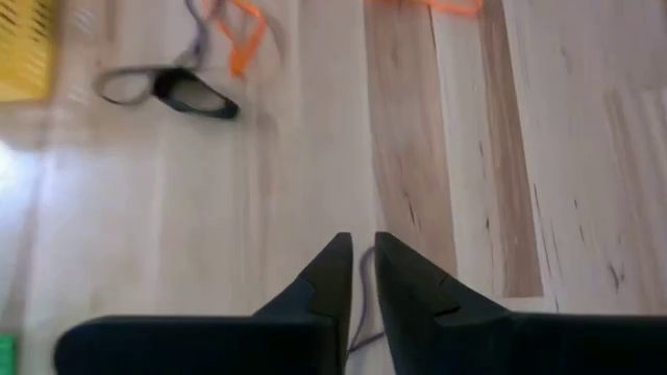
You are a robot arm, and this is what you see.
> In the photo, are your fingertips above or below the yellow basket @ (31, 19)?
Below.
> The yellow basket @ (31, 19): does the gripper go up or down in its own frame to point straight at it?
Up.
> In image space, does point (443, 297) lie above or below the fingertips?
Below.
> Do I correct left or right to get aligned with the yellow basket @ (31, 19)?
Left.
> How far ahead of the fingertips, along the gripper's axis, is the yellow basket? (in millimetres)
153mm.
